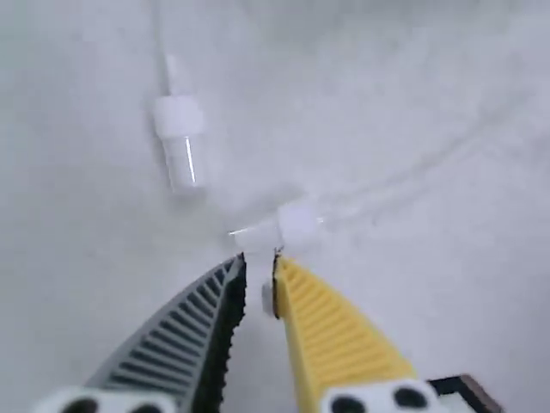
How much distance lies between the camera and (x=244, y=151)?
18.3cm

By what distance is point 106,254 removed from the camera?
20.4 cm

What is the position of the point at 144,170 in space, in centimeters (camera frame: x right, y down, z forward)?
(-6.6, -1.8, 19.4)

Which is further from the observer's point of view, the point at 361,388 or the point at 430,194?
the point at 430,194

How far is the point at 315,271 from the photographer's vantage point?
187mm

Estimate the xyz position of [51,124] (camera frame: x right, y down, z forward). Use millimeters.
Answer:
(-115, -42, 200)

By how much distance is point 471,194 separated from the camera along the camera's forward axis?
0.170m

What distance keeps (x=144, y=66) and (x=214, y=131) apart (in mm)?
45

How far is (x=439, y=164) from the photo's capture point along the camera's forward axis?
0.170 meters

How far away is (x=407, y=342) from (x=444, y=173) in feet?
0.266

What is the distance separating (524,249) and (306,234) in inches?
3.72

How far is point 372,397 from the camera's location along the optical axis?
7.4cm

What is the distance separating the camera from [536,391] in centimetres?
17.8

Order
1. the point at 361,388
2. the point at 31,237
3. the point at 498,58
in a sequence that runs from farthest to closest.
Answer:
the point at 31,237, the point at 498,58, the point at 361,388

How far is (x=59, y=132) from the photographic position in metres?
0.200

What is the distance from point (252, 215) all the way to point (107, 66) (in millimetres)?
100

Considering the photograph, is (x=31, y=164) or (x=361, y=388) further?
(x=31, y=164)

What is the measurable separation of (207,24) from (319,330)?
0.476 feet

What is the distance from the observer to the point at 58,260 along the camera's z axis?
210mm

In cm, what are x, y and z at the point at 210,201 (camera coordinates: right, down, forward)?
(-3.2, -0.2, 19.1)

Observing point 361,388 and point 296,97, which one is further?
point 296,97

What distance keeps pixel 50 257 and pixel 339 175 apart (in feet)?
0.527

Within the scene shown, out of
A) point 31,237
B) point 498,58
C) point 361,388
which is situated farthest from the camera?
point 31,237
